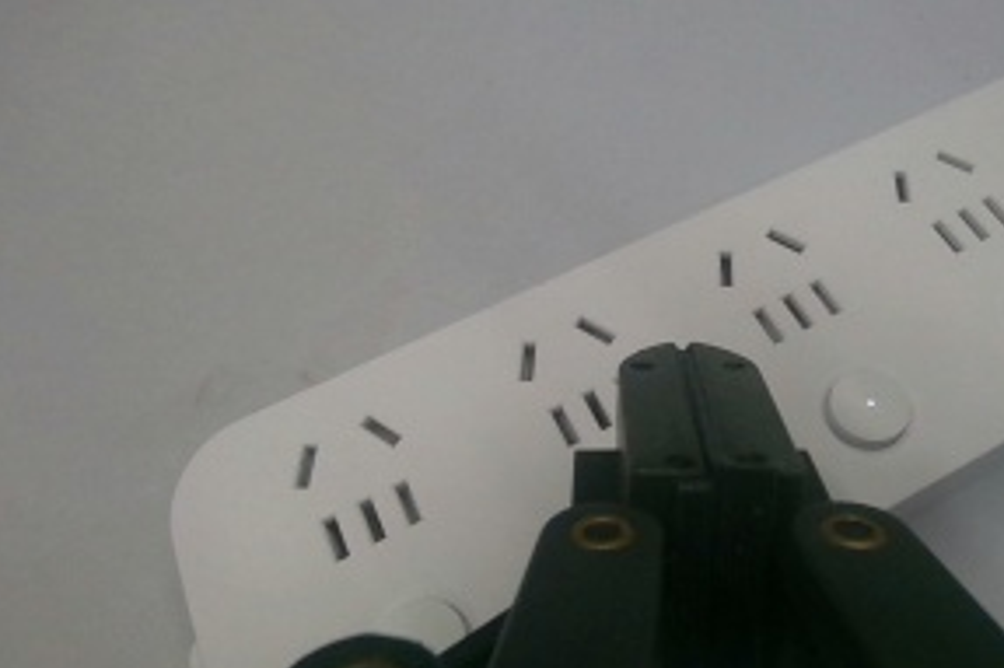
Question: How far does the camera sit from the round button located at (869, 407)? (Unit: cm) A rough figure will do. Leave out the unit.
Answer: 13

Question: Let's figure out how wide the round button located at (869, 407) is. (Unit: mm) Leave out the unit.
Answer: 15

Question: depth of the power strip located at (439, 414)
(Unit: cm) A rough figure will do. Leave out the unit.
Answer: 13

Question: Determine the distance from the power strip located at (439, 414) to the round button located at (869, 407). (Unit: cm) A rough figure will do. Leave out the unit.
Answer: 8

